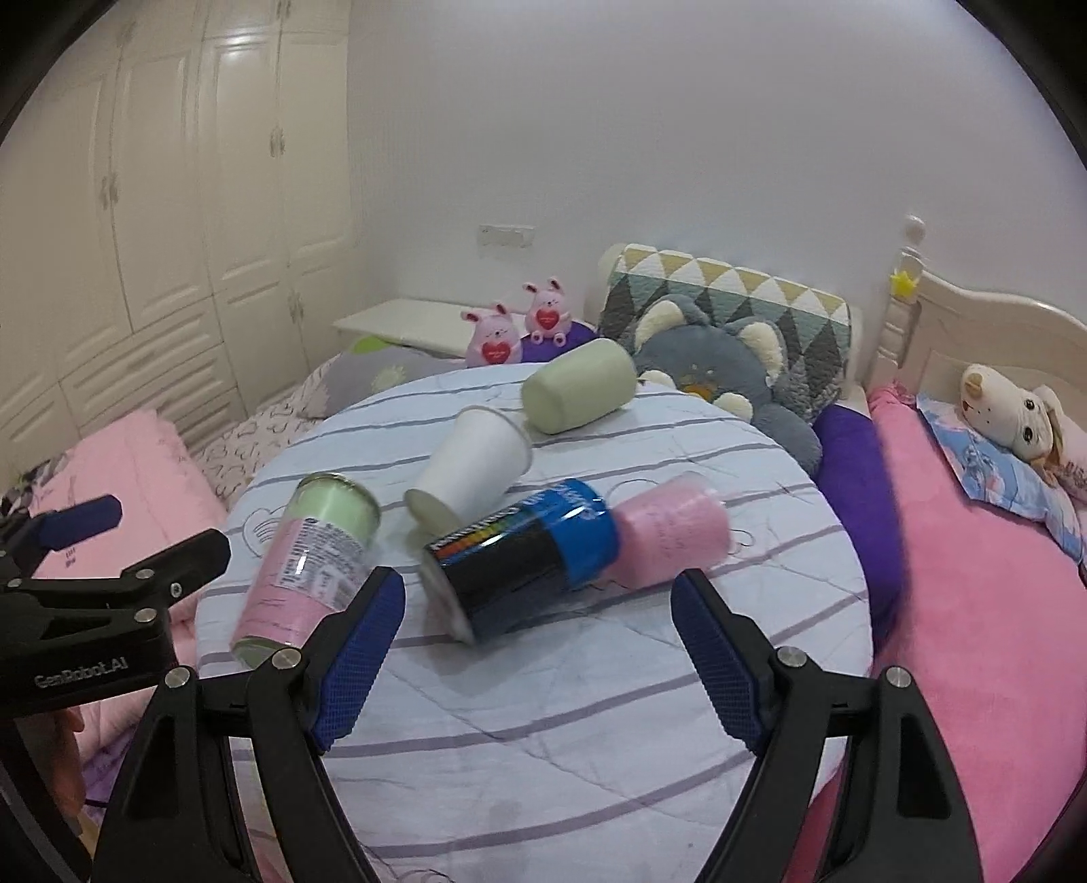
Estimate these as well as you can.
### If depth keying removed only the more distant of the pale green cup near <581, 394> and the black-and-blue can near <519, 556>, would the black-and-blue can near <519, 556> stay in the picture?
[A] no [B] yes
[B]

### If a sideways scanning beam hits the pink cup near <672, 530> after the white paper cup near <471, 466>, is it travelling toward the left or right?
[A] right [B] left
[A]

### If the black-and-blue can near <519, 556> were put where the pale green cup near <581, 394> is and the pale green cup near <581, 394> where the black-and-blue can near <519, 556> is, would the pale green cup near <581, 394> be moving toward the camera?
[A] yes [B] no
[A]

